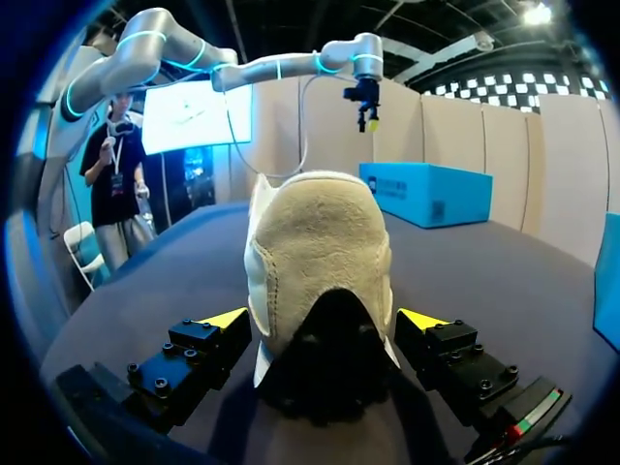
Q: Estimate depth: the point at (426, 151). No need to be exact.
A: The point at (426, 151) sits about 2.03 m away.
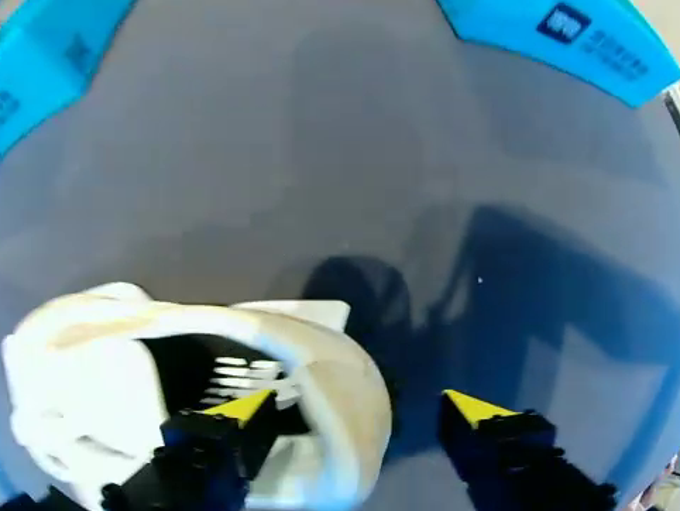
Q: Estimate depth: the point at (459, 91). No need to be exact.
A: The point at (459, 91) sits about 0.22 m away.
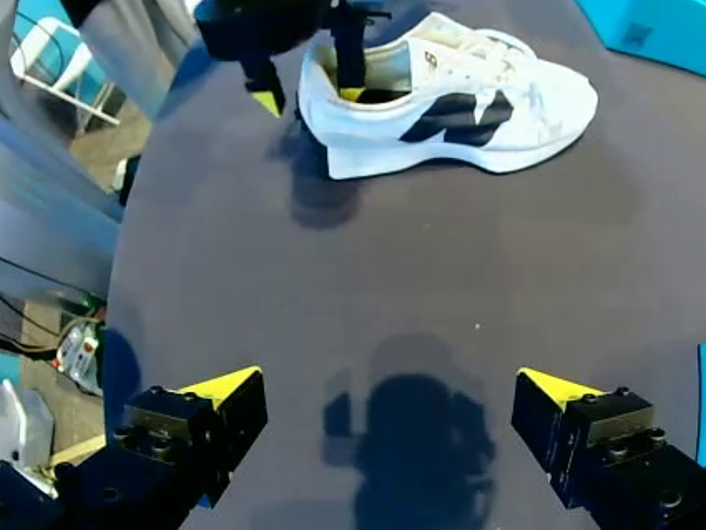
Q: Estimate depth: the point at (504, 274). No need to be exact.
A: The point at (504, 274) sits about 0.28 m away.
